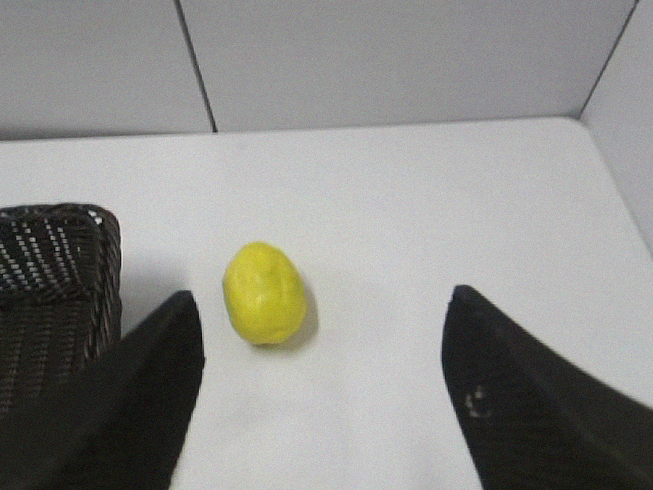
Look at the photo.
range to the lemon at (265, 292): 357 millimetres
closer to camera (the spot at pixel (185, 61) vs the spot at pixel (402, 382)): the spot at pixel (402, 382)
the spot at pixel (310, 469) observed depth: 343 millimetres
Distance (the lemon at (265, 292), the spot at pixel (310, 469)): 123 millimetres
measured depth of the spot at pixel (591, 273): 426 millimetres
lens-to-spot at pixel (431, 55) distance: 481 millimetres
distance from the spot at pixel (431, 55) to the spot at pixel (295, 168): 170 millimetres
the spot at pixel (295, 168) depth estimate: 506 millimetres
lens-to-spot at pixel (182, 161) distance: 521 millimetres
